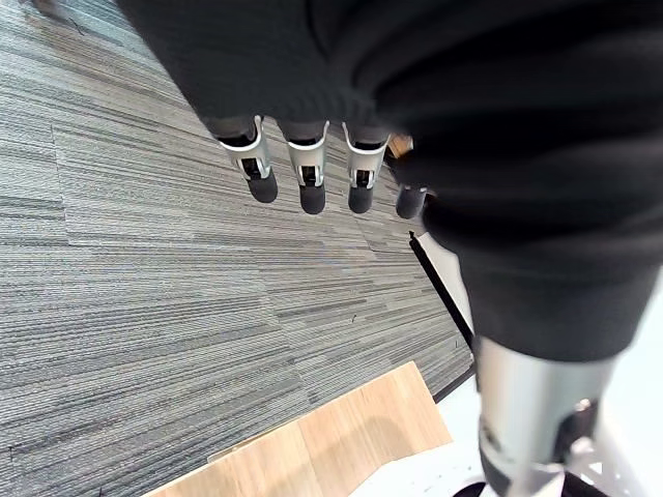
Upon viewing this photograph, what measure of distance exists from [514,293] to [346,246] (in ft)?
3.45

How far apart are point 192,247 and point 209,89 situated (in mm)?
680

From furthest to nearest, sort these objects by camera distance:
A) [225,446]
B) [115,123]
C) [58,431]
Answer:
[115,123], [225,446], [58,431]

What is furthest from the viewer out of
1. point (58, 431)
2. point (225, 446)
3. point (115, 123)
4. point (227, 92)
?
point (115, 123)

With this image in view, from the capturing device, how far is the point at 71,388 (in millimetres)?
444

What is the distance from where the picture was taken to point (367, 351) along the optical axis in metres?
0.90

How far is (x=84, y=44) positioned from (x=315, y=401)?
3.468 ft

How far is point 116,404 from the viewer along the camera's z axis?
0.47 meters

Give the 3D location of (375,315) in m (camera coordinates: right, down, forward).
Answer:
(0.119, 0.178, 1.009)

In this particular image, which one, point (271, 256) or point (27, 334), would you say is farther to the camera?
point (271, 256)

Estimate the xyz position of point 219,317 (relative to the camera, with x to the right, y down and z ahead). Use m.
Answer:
(-0.249, 0.118, 0.650)

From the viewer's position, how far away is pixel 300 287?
84.7cm

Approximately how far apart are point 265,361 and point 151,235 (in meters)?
0.35

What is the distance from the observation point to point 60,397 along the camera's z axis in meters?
0.43

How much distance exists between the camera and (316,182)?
7.02 inches

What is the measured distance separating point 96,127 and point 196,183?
225 mm

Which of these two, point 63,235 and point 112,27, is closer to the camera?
point 63,235

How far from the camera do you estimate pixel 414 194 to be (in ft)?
0.46

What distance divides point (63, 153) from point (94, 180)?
74mm

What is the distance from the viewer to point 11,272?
467 mm

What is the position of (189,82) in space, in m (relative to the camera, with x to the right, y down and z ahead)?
(-0.036, -0.043, 0.074)

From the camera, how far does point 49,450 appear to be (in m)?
0.40

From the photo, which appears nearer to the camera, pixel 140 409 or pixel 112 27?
pixel 140 409
